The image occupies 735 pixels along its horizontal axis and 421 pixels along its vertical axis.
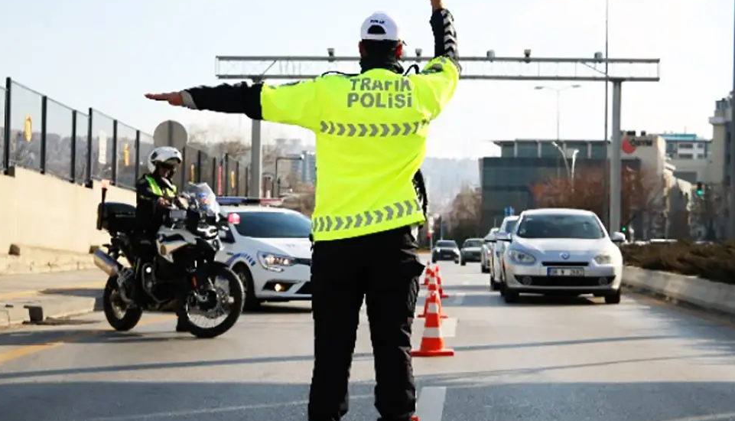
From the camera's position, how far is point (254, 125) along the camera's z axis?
185 feet

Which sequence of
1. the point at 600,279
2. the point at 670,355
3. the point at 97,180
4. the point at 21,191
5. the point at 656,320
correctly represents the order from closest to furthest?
the point at 670,355 < the point at 656,320 < the point at 600,279 < the point at 21,191 < the point at 97,180

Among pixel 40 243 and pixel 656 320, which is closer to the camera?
pixel 656 320

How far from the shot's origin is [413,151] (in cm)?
658

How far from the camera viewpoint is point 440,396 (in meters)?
9.83

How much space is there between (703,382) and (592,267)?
40.7 ft

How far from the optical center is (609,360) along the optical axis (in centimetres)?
1279

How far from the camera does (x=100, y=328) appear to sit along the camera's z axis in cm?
1598

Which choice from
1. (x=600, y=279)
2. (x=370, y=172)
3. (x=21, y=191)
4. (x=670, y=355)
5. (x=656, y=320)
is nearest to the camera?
(x=370, y=172)

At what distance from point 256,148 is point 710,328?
3986cm

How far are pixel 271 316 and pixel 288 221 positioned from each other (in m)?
2.48

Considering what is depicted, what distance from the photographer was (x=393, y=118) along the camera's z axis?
6519 millimetres

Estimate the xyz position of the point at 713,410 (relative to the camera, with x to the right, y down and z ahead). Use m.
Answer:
(2.19, 1.27, 9.27)

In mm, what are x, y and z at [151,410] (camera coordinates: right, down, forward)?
(-1334, 1233, 9122)

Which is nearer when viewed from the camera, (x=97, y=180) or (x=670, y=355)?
(x=670, y=355)

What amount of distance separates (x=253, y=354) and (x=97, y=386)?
9.02 feet

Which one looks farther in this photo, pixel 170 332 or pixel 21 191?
pixel 21 191

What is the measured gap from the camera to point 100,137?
117 ft

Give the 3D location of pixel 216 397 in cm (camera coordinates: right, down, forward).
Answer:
(-100, 124, 976)

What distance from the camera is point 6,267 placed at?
27005mm

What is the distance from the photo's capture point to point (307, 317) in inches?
744

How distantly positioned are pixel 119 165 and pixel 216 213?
78.9ft

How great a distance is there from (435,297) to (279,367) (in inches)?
96.9
